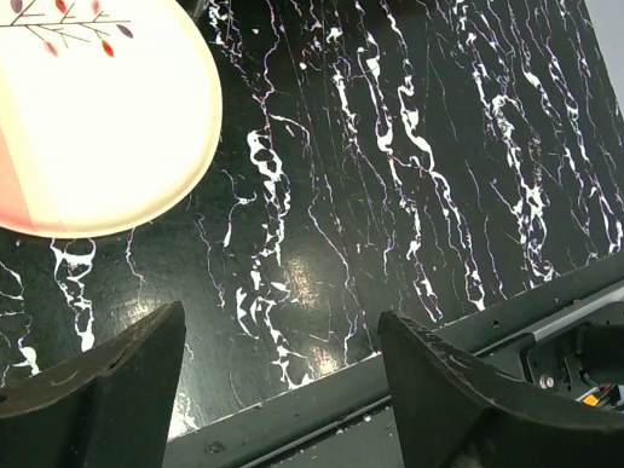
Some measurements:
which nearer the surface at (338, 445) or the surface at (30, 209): The surface at (30, 209)
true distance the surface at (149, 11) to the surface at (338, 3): 0.187m
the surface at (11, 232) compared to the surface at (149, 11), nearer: The surface at (11, 232)
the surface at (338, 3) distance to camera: 0.452m
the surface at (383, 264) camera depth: 0.416m
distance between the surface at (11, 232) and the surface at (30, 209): 0.018m
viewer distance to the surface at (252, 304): 0.346m
